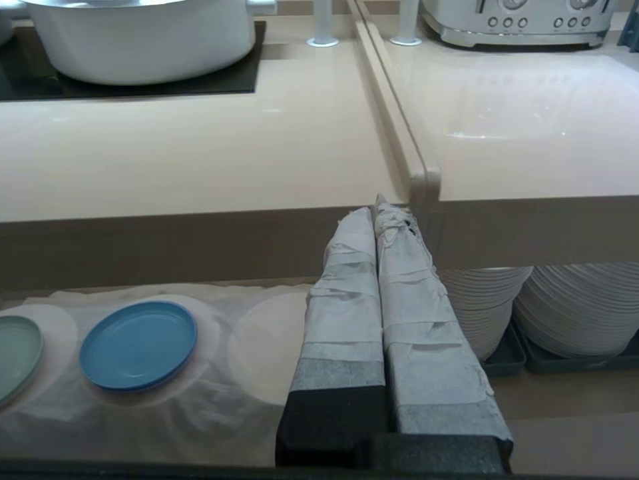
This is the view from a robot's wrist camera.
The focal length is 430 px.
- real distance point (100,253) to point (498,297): 56.9 centimeters
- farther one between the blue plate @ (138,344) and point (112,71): the blue plate @ (138,344)
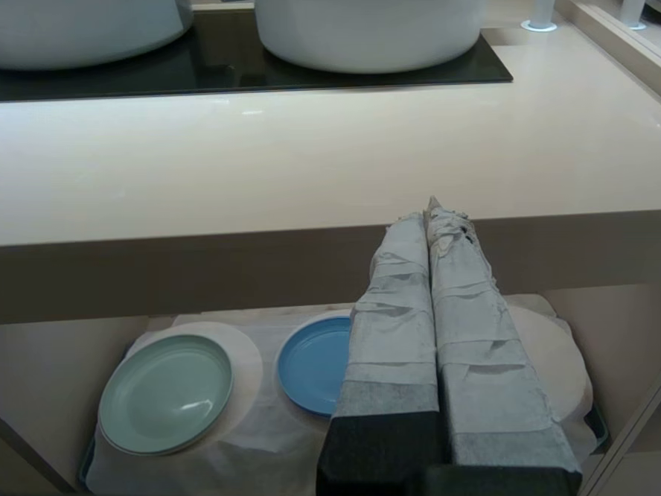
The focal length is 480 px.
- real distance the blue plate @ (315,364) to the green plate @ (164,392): 23.2 centimeters
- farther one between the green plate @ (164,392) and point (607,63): the green plate @ (164,392)
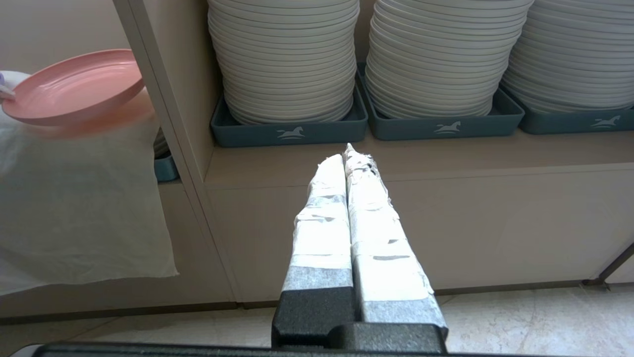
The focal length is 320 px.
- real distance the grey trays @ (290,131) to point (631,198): 61.3 centimeters
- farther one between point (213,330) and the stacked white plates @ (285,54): point (213,330)
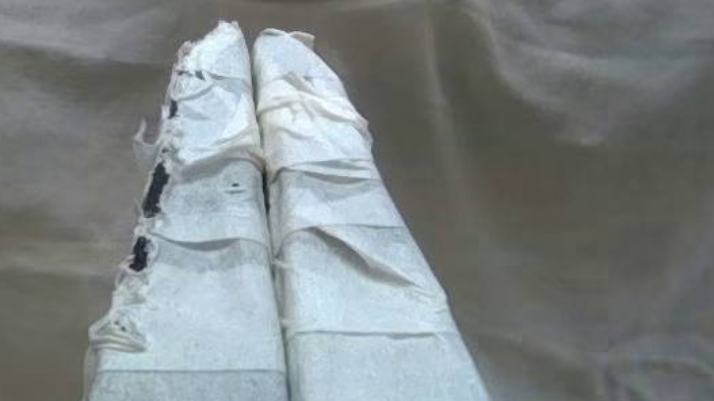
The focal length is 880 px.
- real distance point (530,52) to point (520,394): 20.9 centimeters
